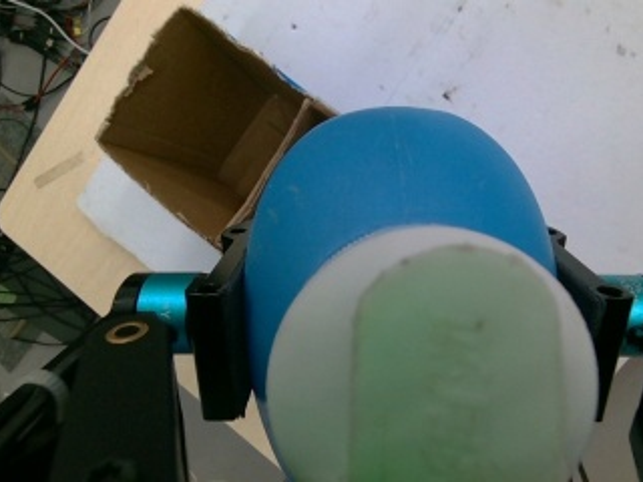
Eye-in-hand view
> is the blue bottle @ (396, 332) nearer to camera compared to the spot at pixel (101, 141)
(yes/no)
Yes.
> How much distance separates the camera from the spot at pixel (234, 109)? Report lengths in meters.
The spot at pixel (234, 109) sits about 0.366 m away.
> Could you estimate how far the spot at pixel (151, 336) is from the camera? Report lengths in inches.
The depth is 3.0 in.
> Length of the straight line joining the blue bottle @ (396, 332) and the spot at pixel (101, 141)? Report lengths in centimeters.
approx 26.5 cm
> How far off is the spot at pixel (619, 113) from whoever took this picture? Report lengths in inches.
Somewhere near 13.5 in.
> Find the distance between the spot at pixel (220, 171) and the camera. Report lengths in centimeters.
Approximately 40.8 cm.
